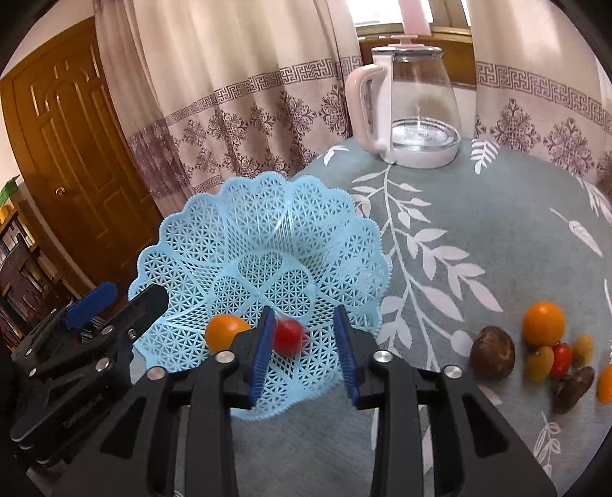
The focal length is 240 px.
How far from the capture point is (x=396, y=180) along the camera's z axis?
29.5 cm

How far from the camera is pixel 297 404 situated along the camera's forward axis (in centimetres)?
14.3

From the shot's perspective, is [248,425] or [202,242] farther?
[202,242]

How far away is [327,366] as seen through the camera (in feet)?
0.473

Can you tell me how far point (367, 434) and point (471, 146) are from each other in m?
0.452

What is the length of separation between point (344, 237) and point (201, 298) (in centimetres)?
14.8

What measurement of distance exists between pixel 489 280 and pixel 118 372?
0.264m

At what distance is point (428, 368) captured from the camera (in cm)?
13.7

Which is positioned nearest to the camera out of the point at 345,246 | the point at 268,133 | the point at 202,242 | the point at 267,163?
the point at 345,246

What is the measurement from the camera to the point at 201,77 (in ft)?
2.100

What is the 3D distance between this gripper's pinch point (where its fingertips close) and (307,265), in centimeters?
9.8

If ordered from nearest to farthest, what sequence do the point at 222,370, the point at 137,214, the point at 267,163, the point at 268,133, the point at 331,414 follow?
1. the point at 222,370
2. the point at 331,414
3. the point at 268,133
4. the point at 267,163
5. the point at 137,214

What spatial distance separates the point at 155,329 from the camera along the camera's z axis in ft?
0.531

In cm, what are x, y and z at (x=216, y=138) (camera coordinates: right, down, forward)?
(-35.0, -45.7, 82.1)

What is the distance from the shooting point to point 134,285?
16.9 centimetres

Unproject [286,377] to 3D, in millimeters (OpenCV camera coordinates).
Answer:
(-12, 82, 139)

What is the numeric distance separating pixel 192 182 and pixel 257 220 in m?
1.006

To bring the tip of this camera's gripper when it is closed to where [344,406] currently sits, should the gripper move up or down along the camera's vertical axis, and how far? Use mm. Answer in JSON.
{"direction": "down", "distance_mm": 70}

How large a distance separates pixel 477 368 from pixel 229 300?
0.707 ft

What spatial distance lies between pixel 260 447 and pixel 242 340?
0.351ft

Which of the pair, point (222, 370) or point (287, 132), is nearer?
point (222, 370)

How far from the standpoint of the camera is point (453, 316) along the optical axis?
15.7 centimetres

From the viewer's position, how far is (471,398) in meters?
0.049

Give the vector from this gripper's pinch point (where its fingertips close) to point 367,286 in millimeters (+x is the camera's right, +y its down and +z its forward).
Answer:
(43, -12, 30)

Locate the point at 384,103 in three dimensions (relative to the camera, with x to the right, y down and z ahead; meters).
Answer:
(0.110, -0.204, 0.264)

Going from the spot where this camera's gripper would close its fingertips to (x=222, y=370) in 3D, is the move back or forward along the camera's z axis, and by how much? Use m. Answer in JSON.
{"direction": "back", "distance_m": 0.063}

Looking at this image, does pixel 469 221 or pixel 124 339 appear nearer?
pixel 124 339
